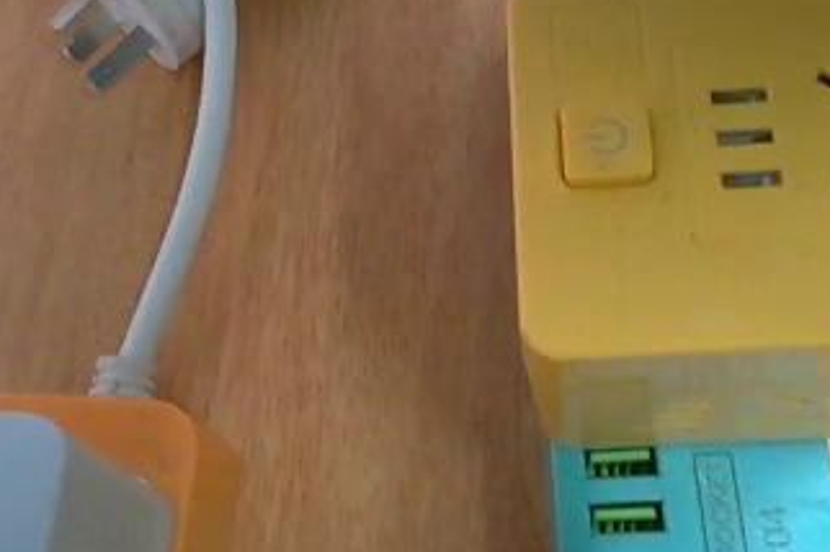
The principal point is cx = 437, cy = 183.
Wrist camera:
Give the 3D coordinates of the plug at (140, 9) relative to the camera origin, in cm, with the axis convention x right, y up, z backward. (-6.9, 4.0, -23.3)
